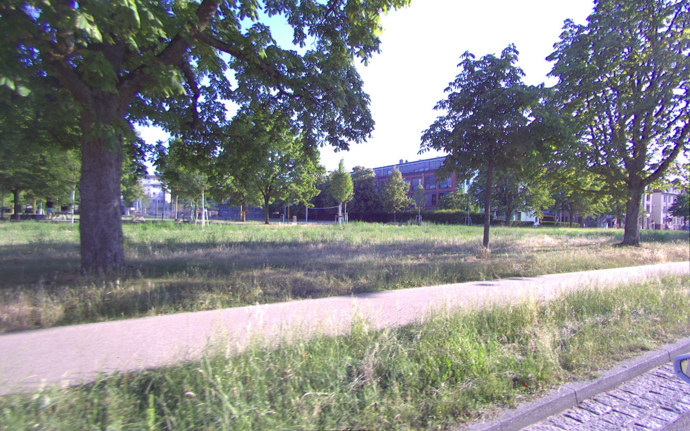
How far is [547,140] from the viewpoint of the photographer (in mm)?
10839

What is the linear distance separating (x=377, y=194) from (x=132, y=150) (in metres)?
54.2

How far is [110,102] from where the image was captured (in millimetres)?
5999

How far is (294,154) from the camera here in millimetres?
31358

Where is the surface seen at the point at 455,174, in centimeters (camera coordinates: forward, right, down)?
(1121, 343, -133)

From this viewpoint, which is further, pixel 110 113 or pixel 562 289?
pixel 110 113

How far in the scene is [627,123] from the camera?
13426 millimetres

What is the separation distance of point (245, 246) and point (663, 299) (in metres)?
9.47

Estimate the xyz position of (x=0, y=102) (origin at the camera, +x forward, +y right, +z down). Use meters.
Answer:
(6.86, -6.73, -2.15)

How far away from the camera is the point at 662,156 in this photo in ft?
51.5

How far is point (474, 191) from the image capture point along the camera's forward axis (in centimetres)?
5085

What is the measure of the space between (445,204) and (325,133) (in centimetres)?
5259

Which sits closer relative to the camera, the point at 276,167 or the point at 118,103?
the point at 118,103

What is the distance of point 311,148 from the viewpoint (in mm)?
10013

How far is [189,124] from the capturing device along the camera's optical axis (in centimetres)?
912

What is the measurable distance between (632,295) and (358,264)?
492 centimetres

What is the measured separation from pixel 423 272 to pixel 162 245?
281 inches

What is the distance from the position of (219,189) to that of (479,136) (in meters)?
38.4

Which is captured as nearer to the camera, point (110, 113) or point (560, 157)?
point (110, 113)

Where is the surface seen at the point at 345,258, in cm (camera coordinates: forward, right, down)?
(826, -5, 91)

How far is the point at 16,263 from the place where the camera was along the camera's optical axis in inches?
233

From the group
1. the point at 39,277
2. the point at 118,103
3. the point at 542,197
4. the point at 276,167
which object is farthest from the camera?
the point at 542,197

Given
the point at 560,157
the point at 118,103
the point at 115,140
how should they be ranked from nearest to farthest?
the point at 115,140 → the point at 118,103 → the point at 560,157
